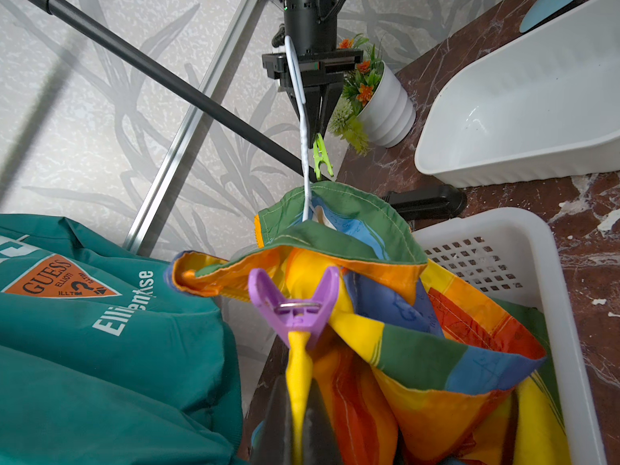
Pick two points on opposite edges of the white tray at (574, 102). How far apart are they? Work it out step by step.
Physical span ≈ 17.0 cm
Edges: (546, 24), (562, 176)
Apparent span = √((562 − 546)² + (176 − 24)²) = 153 px
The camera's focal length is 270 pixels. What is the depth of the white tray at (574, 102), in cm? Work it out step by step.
Depth = focal length × physical span ÷ apparent span = 270 × 17.0 ÷ 153 = 30.0 cm
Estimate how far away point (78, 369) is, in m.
0.238
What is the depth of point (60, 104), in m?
0.531
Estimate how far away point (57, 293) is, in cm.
30.6
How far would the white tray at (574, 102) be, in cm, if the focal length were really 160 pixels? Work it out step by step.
Depth = focal length × physical span ÷ apparent span = 160 × 17.0 ÷ 153 = 17.8 cm
